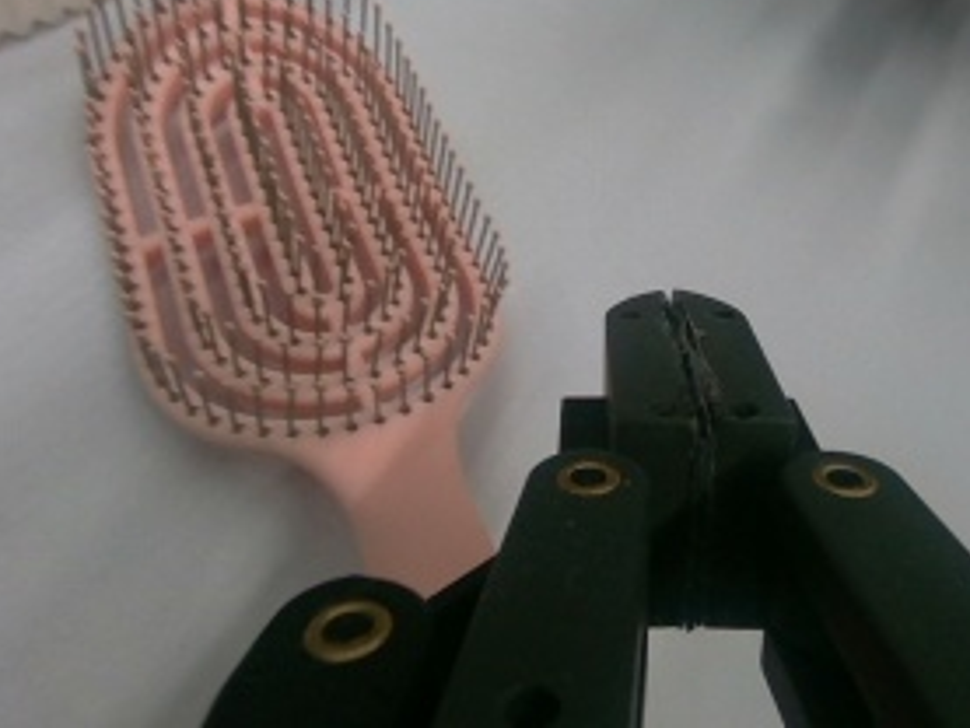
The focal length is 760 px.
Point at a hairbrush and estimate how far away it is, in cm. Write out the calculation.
Pixel: (309, 267)
Edge pixels: (123, 308), (490, 217)
Apparent span = √((490 - 123)² + (308 - 217)²) = 378 px
Real span ≈ 8.4 cm
Depth = focal length · real span / apparent span = 760 · 8.4 / 378 = 16.9 cm
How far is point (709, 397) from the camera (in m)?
0.082
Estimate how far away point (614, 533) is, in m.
0.064
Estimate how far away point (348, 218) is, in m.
0.167
